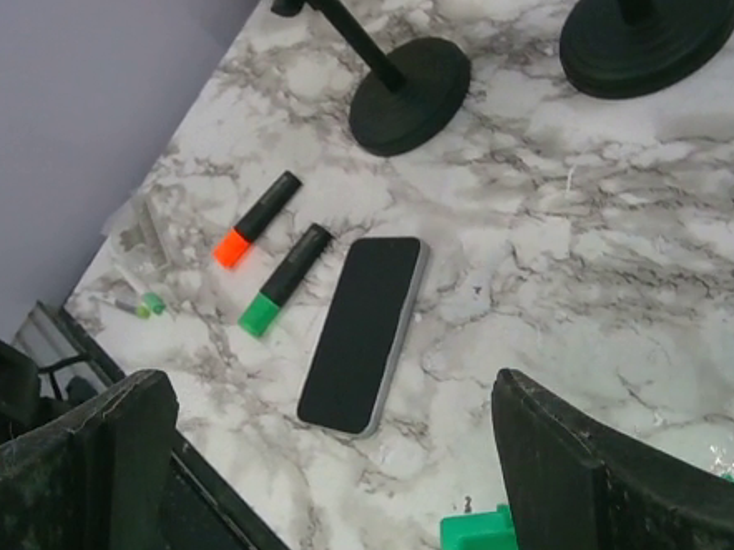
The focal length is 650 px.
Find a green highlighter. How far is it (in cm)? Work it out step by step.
Pixel: (289, 275)
Endpoints: (247, 332), (322, 228)
Apparent size = √((322 - 247)² + (332 - 228)²) = 128 px
True size ≈ 10.4 cm
Depth = focal length × true size / apparent size = 650 × 10.4 / 128 = 52.8 cm
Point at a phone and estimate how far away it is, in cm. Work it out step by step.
Pixel: (352, 368)
Endpoints: (333, 429), (391, 238)
Apparent size = √((391 - 333)² + (429 - 238)²) = 200 px
True size ≈ 14.4 cm
Depth = focal length × true size / apparent size = 650 × 14.4 / 200 = 46.8 cm
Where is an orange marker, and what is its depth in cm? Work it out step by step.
Pixel: (274, 200)
Endpoints: (219, 263), (294, 176)
Apparent size = √((294 - 219)² + (263 - 176)²) = 115 px
True size ≈ 10.4 cm
Depth = focal length × true size / apparent size = 650 × 10.4 / 115 = 58.8 cm
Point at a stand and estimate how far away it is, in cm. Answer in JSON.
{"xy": [661, 10], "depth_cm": 41.3}
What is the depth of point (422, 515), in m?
0.384
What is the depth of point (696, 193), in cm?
36.6
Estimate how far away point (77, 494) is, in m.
0.097
